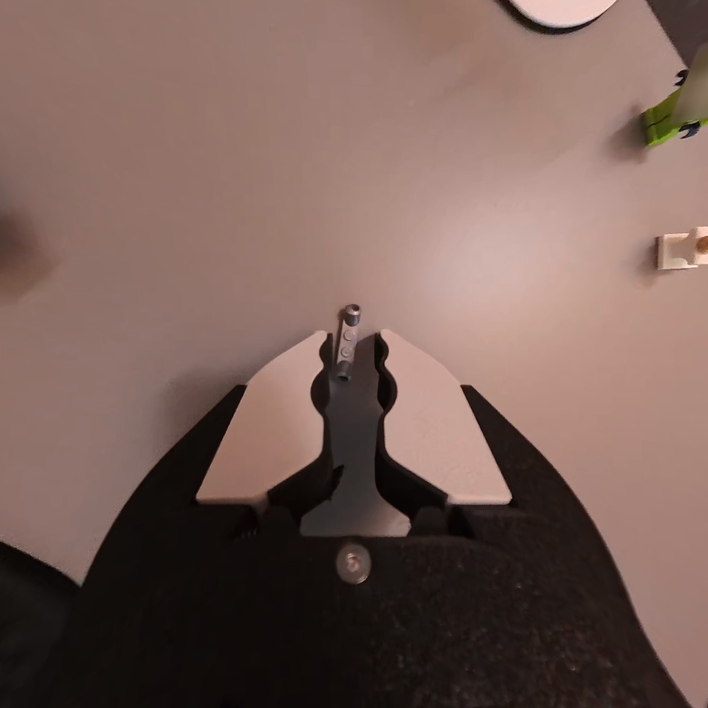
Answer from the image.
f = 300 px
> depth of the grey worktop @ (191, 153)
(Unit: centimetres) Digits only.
14.3
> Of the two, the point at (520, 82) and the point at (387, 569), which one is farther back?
point at (520, 82)
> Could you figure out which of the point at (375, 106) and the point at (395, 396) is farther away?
point at (375, 106)
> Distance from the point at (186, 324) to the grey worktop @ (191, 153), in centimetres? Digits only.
8.2
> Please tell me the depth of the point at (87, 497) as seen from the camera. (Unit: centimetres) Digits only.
15.9
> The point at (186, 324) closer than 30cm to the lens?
Yes
